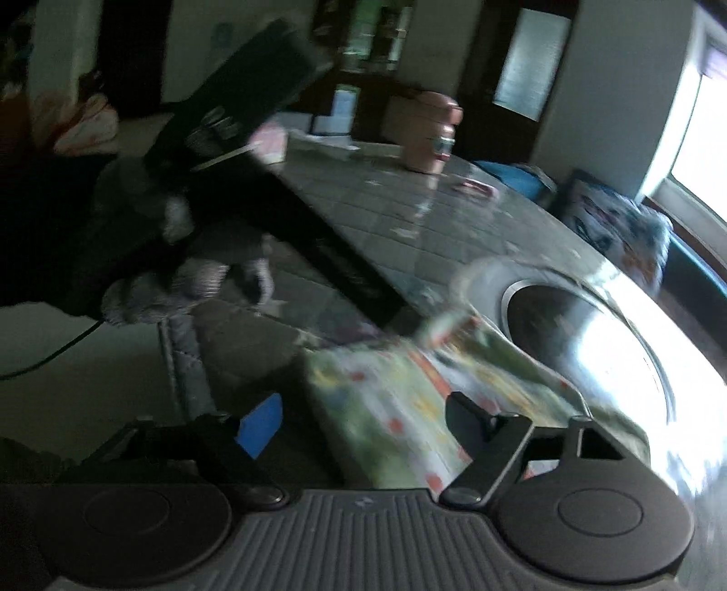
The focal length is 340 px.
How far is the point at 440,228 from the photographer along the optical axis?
0.40 m

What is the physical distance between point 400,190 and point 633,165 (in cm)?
184.0

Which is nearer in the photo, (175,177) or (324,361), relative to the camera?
(175,177)

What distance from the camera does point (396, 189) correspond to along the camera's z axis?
18.64 inches

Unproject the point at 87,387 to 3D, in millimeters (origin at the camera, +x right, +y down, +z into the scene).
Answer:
(-172, 45, 154)

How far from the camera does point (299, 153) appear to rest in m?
0.51

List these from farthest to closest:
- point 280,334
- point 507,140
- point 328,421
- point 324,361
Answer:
point 507,140
point 280,334
point 324,361
point 328,421

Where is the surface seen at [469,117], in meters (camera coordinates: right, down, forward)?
(0.875, -1.642, 2.365)

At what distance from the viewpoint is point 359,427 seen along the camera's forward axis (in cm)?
15.8

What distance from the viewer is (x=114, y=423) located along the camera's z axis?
0.14m

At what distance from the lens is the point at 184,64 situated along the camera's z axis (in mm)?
3062

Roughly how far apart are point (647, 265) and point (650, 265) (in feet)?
0.05

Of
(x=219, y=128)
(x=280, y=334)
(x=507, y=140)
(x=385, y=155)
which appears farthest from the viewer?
(x=507, y=140)

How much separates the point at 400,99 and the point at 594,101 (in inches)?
66.26

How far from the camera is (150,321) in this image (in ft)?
0.52

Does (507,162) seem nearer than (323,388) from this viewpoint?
No

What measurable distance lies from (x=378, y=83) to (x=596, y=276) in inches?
120.45

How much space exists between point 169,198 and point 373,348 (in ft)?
0.48

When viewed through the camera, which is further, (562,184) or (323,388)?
(562,184)

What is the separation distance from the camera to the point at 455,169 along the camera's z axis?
656 millimetres

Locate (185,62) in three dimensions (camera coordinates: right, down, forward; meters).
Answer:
(-2.375, -3.349, 3.051)

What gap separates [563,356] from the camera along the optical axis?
28.1 cm

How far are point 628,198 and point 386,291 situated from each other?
2081mm
